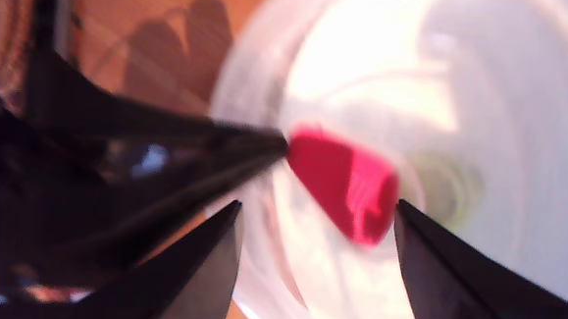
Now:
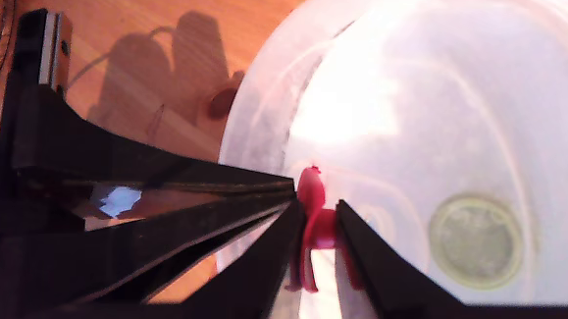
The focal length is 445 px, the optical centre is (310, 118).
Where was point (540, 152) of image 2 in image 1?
[514, 111]
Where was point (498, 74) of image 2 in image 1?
[474, 39]
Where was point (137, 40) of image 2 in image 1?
[153, 24]
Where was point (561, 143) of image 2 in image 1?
[533, 102]
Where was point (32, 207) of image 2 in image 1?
[54, 167]
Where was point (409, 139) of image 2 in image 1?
[397, 105]
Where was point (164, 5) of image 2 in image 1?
out of view
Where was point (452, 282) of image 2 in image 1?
hidden
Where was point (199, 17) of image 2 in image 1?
out of view
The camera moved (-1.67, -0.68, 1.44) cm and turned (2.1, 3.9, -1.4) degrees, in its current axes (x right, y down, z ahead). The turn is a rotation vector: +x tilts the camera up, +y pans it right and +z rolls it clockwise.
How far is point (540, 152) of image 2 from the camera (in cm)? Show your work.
Match in image 1: (514, 111)
Lens distortion: small
Corrected for the turn = (514, 111) rotated by (-2.1, -3.9, 1.4) degrees = (478, 132)
Disparity in x = 478 - 540 = -62 px
Pixels from centre = 478 - 310 = 168 px
Depth = (focal length × move right - pixels from centre × move ahead) / disparity = (445 × (-1.67) - 168 × 1.44) / (-62) = (-743.15 - 241.92) / (-62) = -985.07 / (-62) = 15.9 cm
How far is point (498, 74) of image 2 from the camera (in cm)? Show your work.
Match in image 1: (474, 39)
Lens distortion: small
Corrected for the turn = (474, 39) rotated by (-2.1, -3.9, 1.4) degrees = (441, 61)
Disparity in x = 441 - 498 = -57 px
Pixels from centre = 441 - 310 = 131 px
Depth = (focal length × move right - pixels from centre × move ahead) / disparity = (445 × (-1.67) - 131 × 1.44) / (-57) = (-743.15 - 188.64) / (-57) = -931.79 / (-57) = 16.3 cm
